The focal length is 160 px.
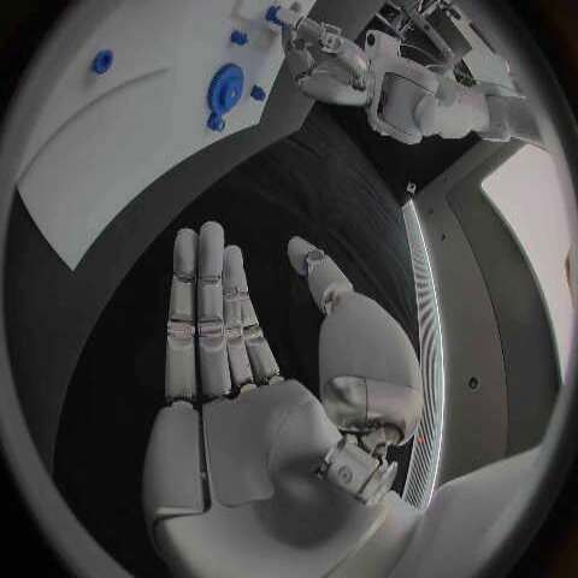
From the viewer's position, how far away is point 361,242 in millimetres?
1206

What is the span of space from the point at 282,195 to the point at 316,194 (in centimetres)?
30.9

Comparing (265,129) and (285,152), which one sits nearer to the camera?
(265,129)

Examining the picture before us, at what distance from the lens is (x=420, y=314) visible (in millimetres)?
1352

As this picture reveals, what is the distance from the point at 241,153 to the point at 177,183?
0.20 m

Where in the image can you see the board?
(110, 145)

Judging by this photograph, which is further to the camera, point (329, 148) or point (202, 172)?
point (329, 148)

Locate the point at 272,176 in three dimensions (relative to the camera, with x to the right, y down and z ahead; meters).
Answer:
(-0.068, -0.529, 0.870)

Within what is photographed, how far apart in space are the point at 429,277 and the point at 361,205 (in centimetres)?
114.6

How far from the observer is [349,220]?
3.920ft

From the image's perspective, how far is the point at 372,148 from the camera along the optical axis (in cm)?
217.4

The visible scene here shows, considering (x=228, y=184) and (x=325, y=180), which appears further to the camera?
(x=325, y=180)

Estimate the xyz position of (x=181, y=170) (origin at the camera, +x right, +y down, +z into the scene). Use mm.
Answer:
(-157, -144, 193)

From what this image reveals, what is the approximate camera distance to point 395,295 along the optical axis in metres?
1.29

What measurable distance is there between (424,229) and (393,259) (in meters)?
1.18

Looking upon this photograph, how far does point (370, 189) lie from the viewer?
1721mm

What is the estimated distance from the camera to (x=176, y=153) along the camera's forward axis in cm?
15.7

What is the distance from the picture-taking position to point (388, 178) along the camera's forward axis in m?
2.35
